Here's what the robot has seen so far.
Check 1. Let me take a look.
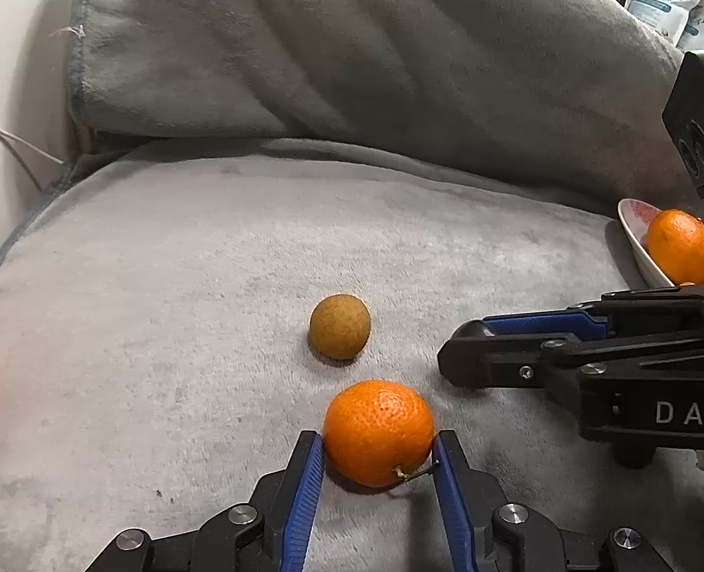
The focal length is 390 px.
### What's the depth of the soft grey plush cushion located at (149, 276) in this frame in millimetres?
172 mm

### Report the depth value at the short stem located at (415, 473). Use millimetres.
111 mm

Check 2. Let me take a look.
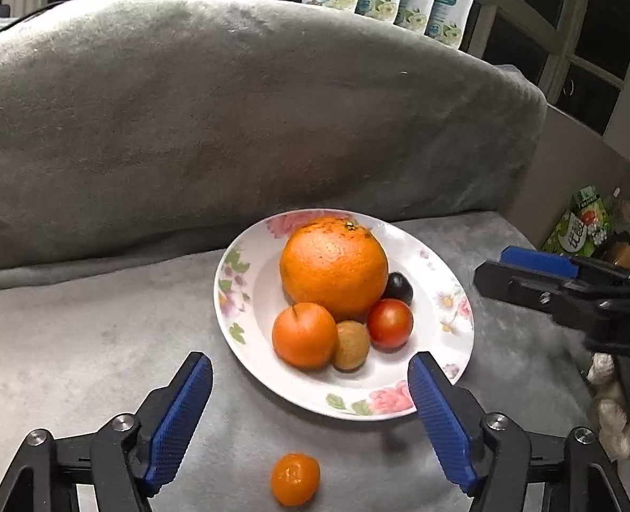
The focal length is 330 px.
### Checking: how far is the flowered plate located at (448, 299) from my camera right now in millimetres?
232 mm

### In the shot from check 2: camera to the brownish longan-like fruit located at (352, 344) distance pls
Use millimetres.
187 mm

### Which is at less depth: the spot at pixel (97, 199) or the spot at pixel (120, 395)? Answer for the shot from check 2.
The spot at pixel (120, 395)

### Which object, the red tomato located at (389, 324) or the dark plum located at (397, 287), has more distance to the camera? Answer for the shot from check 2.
The dark plum

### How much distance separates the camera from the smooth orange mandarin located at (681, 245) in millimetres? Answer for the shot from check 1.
221 mm

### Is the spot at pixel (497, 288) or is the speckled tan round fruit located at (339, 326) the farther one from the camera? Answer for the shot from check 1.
The spot at pixel (497, 288)

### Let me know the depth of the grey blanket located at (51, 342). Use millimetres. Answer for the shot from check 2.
163 mm

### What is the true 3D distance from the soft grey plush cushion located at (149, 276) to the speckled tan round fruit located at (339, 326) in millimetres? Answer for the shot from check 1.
101 mm

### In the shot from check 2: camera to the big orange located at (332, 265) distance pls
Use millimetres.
193 mm

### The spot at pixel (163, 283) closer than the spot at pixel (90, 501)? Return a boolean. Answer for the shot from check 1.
False

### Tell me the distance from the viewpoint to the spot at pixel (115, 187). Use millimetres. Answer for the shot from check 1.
224 mm

